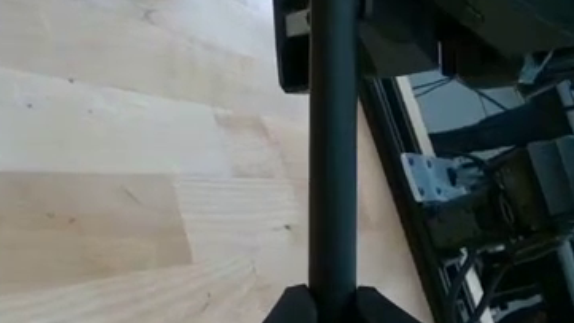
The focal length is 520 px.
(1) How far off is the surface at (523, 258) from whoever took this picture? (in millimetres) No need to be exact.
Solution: 463 mm
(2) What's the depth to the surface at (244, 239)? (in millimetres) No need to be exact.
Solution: 297 mm
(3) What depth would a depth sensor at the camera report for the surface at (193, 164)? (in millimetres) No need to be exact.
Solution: 289 mm
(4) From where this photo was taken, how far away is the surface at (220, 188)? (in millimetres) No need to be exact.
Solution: 298 mm
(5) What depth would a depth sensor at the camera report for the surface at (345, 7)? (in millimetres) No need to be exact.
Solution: 107 mm
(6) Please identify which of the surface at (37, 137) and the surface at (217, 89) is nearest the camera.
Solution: The surface at (37, 137)
